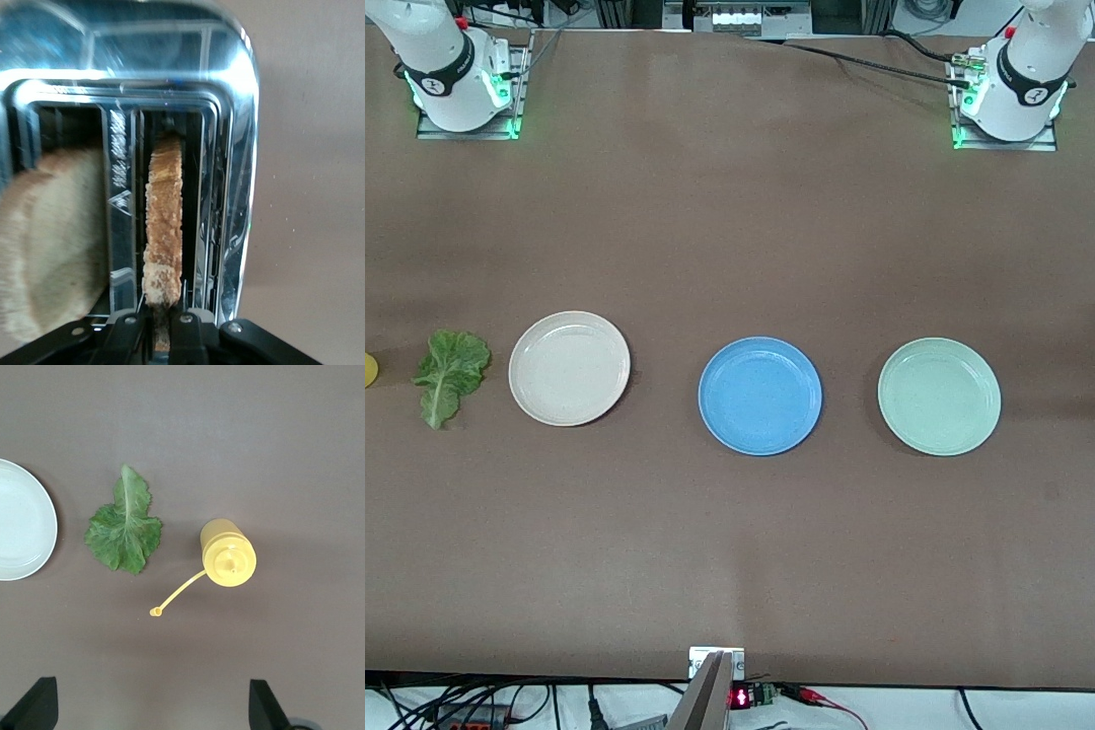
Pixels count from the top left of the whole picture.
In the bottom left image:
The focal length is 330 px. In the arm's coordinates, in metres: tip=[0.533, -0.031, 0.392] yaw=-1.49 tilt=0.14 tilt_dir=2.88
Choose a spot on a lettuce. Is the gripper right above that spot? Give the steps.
Lettuce: at (125, 529)
Going straight down, the gripper lands at: (179, 547)
Error right in the picture ≈ -0.087 m
Error up in the picture ≈ 0.032 m
Picture right, in the arm's axes = (cos(yaw), sin(yaw)) = (cos(-1.49), sin(-1.49)) = (0.081, -0.997)
Picture up, in the arm's axes = (-sin(yaw), cos(yaw)) = (0.997, 0.081)
Move = error right × picture right + error up × picture up = -0.087 × (0.081, -0.997) + 0.032 × (0.997, 0.081) = (0.025, 0.089) m
Target = tip + move = (0.533, -0.031) + (0.025, 0.089) = (0.558, 0.058) m
Distance to move = √(0.025² + 0.089²) = 0.092 m
Lined up (within 0.02 m)? 0.092 ≥ 0.02, so no
